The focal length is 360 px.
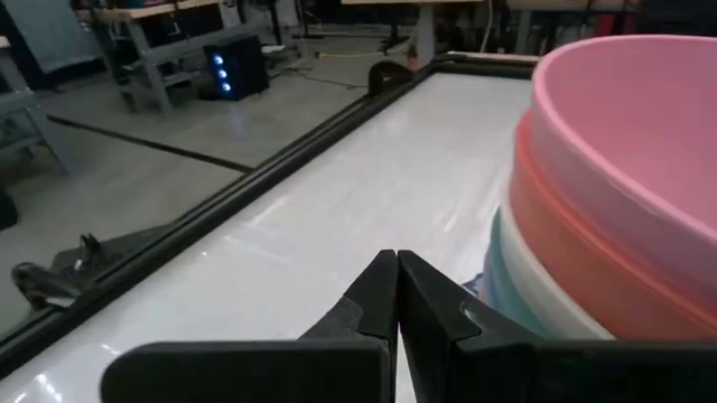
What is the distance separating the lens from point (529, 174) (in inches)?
4.11

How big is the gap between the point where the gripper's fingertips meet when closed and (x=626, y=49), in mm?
138

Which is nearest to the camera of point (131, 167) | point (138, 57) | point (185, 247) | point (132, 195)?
point (185, 247)

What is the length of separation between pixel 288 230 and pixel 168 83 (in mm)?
3172

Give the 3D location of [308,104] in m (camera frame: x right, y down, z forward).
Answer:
(-0.442, -0.831, 2.995)

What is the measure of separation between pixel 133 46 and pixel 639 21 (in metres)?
3.469

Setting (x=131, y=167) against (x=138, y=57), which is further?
(x=138, y=57)

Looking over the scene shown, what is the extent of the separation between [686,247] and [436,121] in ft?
1.666

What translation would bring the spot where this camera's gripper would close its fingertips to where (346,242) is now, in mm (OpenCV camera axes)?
(-25, 16, 235)

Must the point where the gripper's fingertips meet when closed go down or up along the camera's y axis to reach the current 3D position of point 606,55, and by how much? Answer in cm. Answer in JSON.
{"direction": "up", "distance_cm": 8.1}

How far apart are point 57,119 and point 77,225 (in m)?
2.108

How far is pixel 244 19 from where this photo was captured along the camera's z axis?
3.386m

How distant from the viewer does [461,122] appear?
54.5 cm

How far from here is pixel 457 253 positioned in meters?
0.320

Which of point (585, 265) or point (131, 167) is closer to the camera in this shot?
point (585, 265)

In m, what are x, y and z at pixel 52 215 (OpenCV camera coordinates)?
(-1.694, 0.055, 1.961)

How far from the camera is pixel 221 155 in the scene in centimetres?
236.4

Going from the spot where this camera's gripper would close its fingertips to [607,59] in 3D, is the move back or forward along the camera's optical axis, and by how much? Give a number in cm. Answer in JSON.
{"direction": "forward", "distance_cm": 4.0}

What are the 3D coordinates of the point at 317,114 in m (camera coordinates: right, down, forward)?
(-0.343, -0.697, 2.794)

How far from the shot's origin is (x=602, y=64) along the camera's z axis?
14.9 cm

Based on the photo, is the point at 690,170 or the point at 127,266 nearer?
the point at 690,170

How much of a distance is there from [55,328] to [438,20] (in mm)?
2546

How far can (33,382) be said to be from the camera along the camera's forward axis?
0.253 metres

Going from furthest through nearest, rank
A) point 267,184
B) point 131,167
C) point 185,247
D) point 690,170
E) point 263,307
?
point 131,167 → point 267,184 → point 185,247 → point 263,307 → point 690,170

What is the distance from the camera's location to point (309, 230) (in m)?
0.366

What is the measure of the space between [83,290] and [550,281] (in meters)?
0.341

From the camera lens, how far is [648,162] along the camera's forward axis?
17.2 cm
